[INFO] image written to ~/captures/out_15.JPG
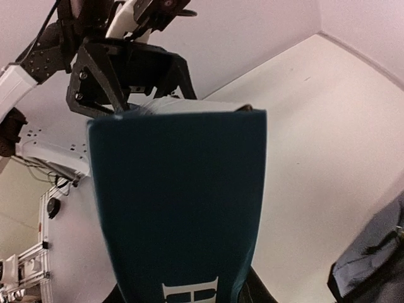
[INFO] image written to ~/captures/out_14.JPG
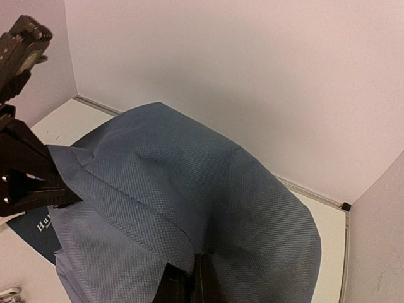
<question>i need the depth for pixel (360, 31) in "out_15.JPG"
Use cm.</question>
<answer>45.0</answer>
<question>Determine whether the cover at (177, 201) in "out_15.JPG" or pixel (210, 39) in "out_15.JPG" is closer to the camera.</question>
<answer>cover at (177, 201) in "out_15.JPG"</answer>
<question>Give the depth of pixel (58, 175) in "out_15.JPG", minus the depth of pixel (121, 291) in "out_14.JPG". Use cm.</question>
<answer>56.5</answer>
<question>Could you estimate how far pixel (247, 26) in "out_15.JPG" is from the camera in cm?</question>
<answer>55.4</answer>
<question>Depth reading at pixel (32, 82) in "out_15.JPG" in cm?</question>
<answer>24.0</answer>
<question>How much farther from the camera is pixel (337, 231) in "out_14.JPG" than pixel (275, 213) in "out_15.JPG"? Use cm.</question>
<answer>11.2</answer>
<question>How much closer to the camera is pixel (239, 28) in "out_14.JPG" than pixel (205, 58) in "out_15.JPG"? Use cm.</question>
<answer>15.9</answer>
